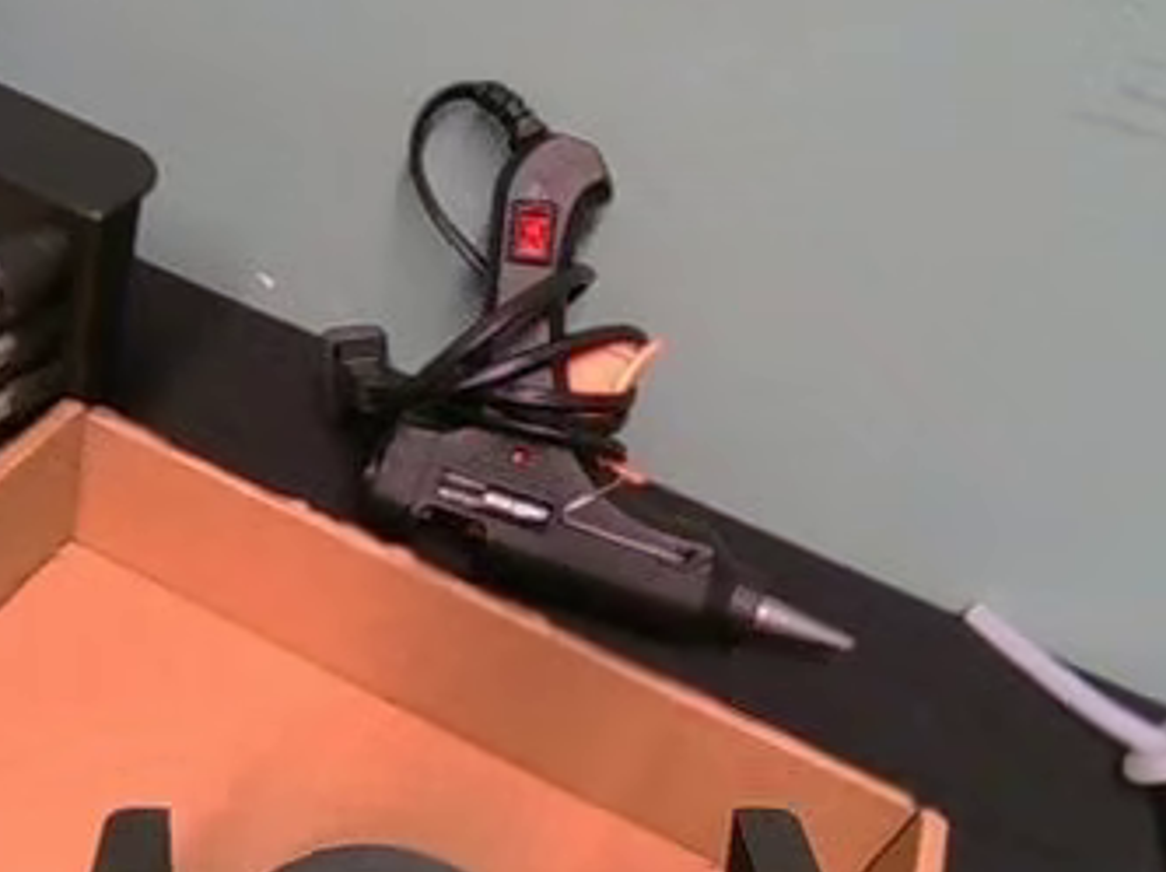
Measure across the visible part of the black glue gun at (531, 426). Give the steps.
Real size ≈ 7.7 cm
Endpoints: (365, 512), (642, 370)
Size in pixels = sqrt((642 - 365)^2 + (512 - 370)^2) = 311 px
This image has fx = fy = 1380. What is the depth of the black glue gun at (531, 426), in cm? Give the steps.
Depth = focal length * real size / size in pixels = 1380 * 7.7 / 311 = 34.2 cm
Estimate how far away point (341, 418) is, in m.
0.38
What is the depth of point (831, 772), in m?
0.27
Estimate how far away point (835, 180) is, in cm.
32.6
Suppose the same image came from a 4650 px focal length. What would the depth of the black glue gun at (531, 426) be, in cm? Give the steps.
Depth = focal length * real size / size in pixels = 4650 * 7.7 / 311 = 115.1 cm
